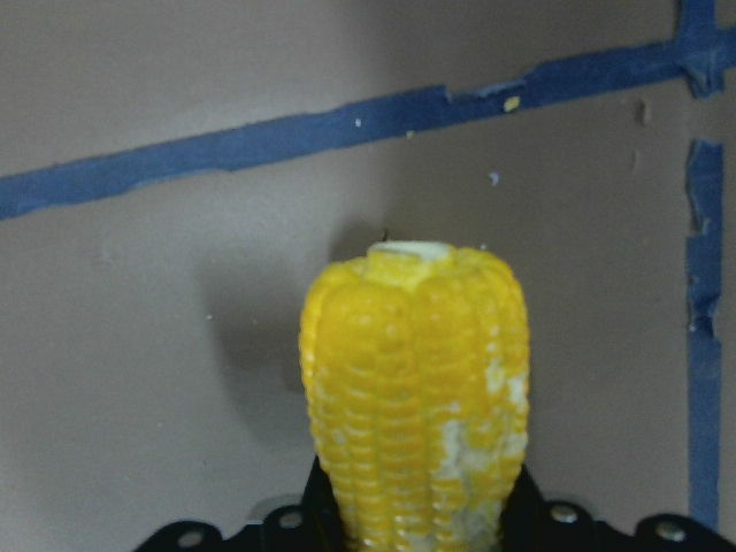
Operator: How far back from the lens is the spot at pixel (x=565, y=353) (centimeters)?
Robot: Depth: 15.5 cm.
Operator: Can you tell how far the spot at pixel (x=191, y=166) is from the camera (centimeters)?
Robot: Around 13.2 cm.
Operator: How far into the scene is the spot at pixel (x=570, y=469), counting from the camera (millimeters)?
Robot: The depth is 168 mm.
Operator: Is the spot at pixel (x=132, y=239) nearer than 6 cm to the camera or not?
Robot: no
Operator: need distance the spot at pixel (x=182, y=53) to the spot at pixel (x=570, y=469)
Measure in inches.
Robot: About 6.4 in apart.
